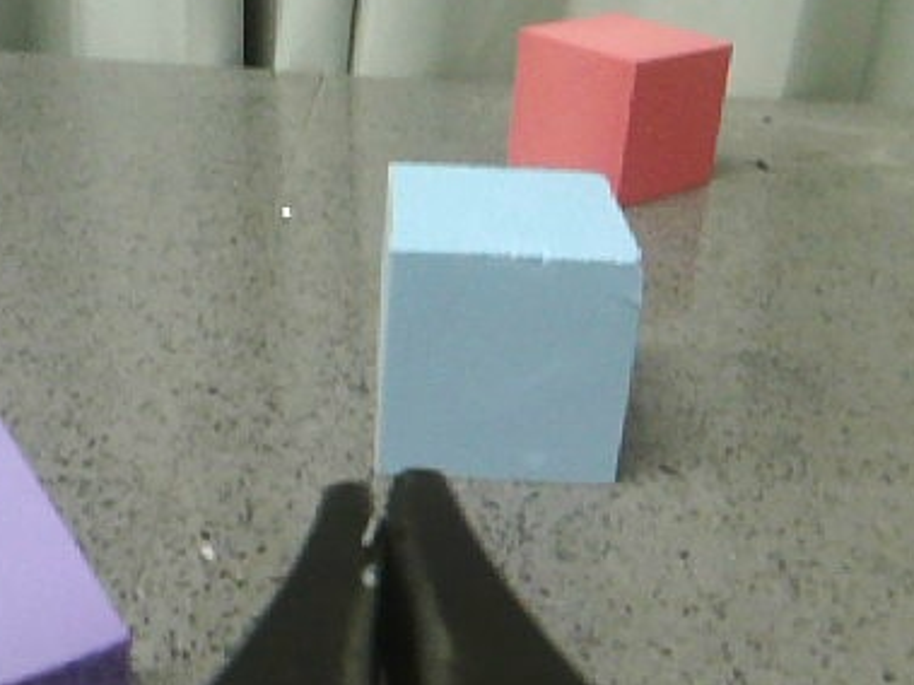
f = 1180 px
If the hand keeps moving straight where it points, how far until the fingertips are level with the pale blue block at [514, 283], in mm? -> Approximately 154 millimetres.
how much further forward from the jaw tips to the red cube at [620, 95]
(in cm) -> Approximately 34.5 centimetres.
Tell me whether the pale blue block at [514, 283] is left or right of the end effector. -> Right.
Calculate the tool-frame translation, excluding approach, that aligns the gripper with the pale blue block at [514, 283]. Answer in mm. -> Right: 27 millimetres, down: 34 millimetres.
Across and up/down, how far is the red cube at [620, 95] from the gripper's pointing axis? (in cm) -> Right: 8.6 centimetres, down: 3.5 centimetres.
